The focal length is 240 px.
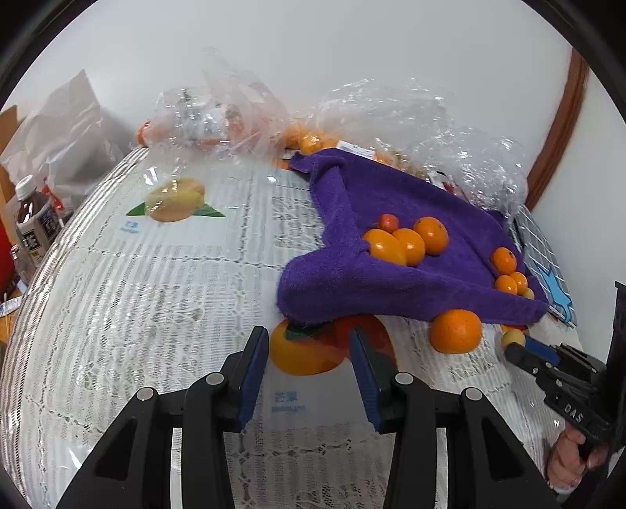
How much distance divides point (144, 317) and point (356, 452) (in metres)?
0.141

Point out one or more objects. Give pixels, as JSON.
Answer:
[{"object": "lace tablecloth", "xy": [164, 298]}]

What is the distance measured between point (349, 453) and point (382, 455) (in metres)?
0.020

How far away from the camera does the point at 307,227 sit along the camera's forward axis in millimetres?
214

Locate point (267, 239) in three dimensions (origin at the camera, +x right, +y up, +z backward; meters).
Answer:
(-0.033, 0.025, -0.188)

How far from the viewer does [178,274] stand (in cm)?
14.3

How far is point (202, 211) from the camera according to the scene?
190mm

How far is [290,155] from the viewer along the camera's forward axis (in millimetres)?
319

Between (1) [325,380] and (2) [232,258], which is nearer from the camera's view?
(1) [325,380]

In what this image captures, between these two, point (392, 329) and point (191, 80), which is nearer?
point (392, 329)

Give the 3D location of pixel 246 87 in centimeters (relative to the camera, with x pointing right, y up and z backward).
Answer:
(-7.9, 23.1, -23.0)

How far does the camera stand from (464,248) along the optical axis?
0.916 ft

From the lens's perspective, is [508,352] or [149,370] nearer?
[149,370]

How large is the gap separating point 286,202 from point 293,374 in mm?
166

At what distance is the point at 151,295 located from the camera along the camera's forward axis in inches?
5.00

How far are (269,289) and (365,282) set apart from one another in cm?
6.1

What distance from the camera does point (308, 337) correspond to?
0.456ft

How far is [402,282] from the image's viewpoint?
0.493 ft
